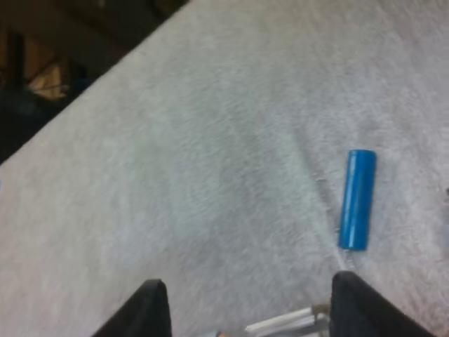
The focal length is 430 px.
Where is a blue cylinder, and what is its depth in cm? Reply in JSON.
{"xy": [354, 221], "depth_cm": 27.4}
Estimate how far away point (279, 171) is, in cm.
33.1
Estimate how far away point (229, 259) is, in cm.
33.8
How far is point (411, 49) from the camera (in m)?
0.295
